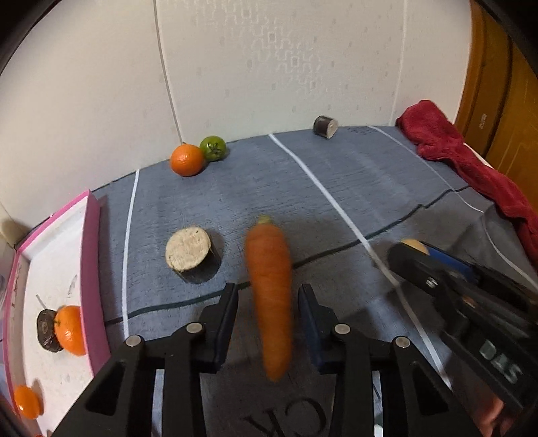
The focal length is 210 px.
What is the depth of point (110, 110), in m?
0.162
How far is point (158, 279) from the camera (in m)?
0.140
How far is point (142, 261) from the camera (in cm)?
15.0
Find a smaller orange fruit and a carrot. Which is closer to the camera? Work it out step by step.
Smaller orange fruit: at (187, 160), depth ≈ 19.9 cm
Carrot: at (266, 248), depth ≈ 12.5 cm
Depths: 12.5 < 19.9
Closer: carrot
